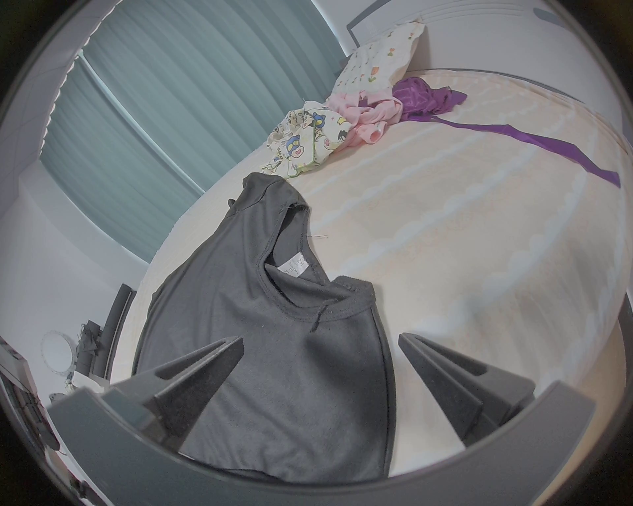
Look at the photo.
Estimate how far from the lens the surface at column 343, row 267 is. 15.3 cm
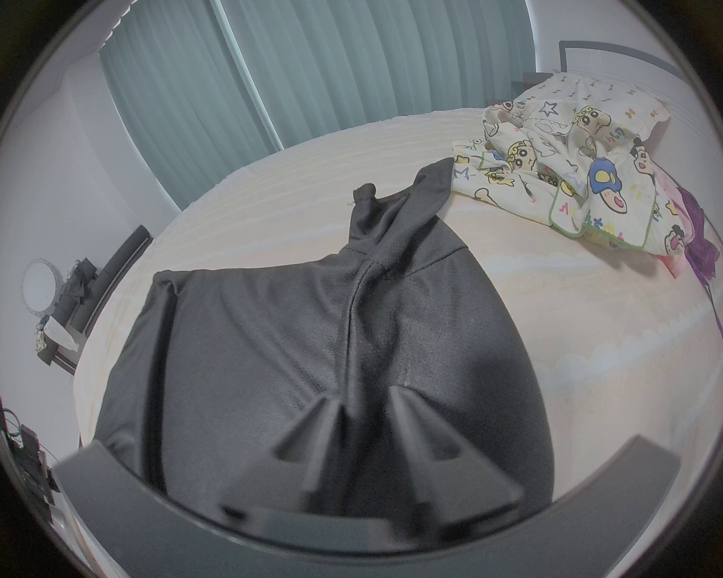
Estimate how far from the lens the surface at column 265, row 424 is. 8.8 cm
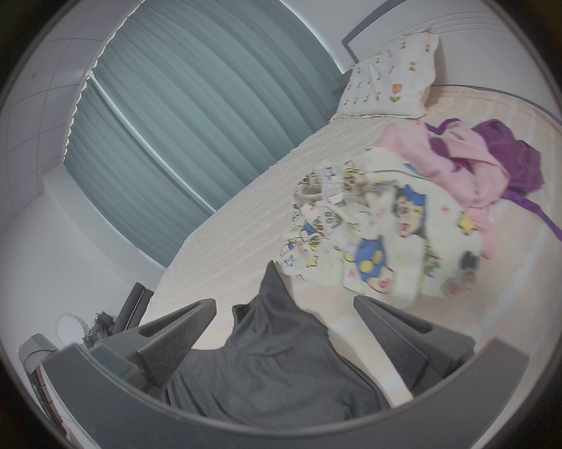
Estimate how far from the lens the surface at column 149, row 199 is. 145.0 cm
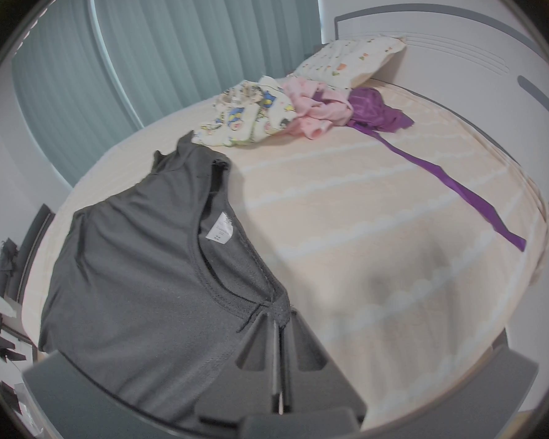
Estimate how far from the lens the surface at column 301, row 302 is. 12.0 cm
